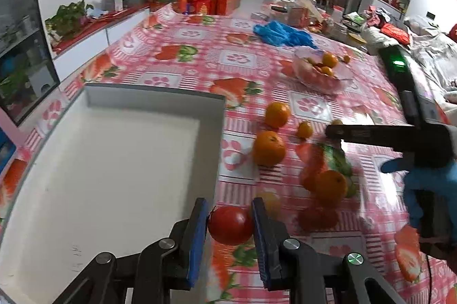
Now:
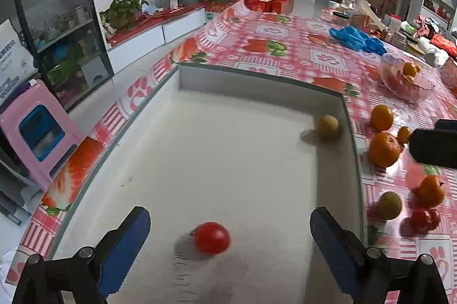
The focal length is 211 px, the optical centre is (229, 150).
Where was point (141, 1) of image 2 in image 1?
[86, 5]
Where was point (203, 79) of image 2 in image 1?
[105, 96]
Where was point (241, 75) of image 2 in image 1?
[135, 90]
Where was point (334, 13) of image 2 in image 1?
[272, 8]
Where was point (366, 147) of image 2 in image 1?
[251, 147]
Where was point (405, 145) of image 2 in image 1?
[307, 140]
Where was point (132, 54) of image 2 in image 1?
[77, 60]
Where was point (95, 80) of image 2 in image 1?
[43, 89]
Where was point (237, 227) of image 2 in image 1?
[116, 226]
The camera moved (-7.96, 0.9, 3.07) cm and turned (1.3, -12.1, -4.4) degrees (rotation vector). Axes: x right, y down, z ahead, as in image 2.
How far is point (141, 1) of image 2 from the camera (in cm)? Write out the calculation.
Same point in image 1: (86, 5)
Lens distortion: too large to triangulate
Depth by eye ≈ 127.7 cm
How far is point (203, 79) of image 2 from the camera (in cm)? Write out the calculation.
Same point in image 1: (105, 96)
Lens distortion: too large to triangulate
Depth by eye ≈ 25.9 cm
